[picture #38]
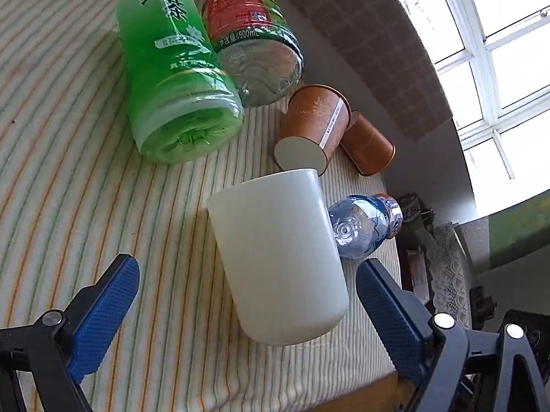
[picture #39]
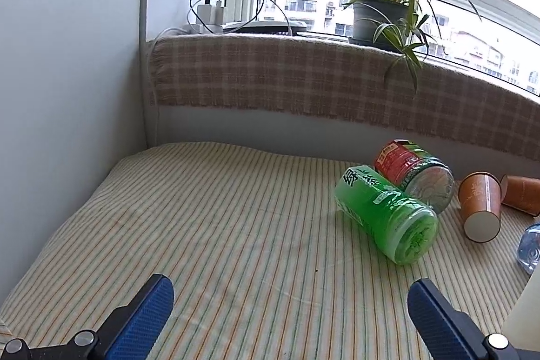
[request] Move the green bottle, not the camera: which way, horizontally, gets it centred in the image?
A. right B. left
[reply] B.
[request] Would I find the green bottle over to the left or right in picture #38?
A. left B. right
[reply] A.
